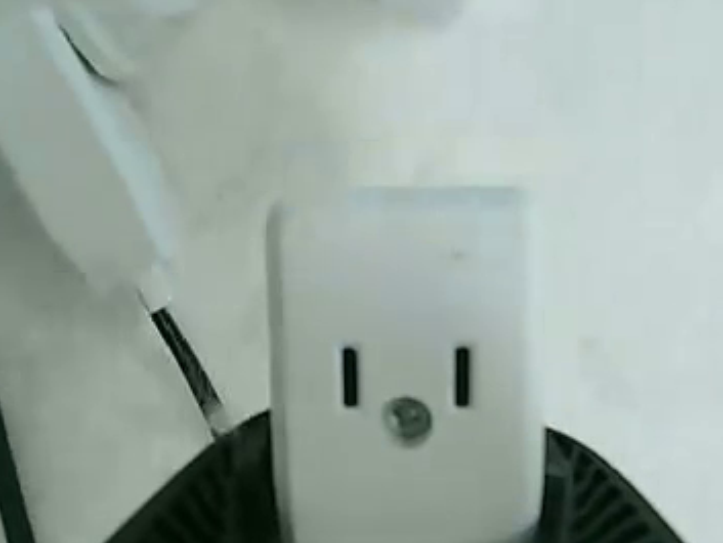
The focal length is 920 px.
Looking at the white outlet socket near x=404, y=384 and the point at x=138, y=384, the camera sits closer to the white outlet socket near x=404, y=384.
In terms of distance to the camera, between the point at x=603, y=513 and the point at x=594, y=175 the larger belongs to the point at x=594, y=175.
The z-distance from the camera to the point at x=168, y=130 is 194 millimeters.
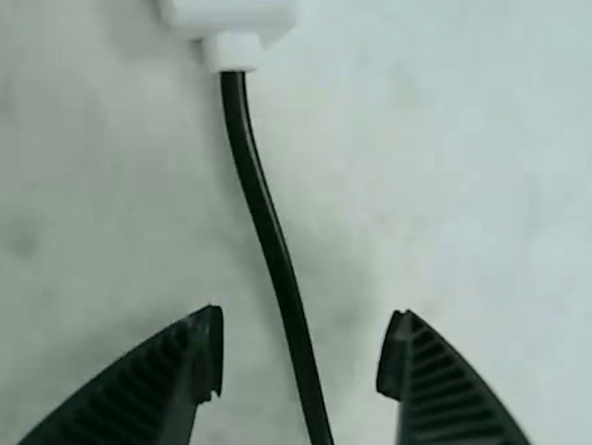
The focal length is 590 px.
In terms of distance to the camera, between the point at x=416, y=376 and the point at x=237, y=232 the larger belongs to the point at x=237, y=232.
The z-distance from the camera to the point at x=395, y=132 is 134 millimeters.
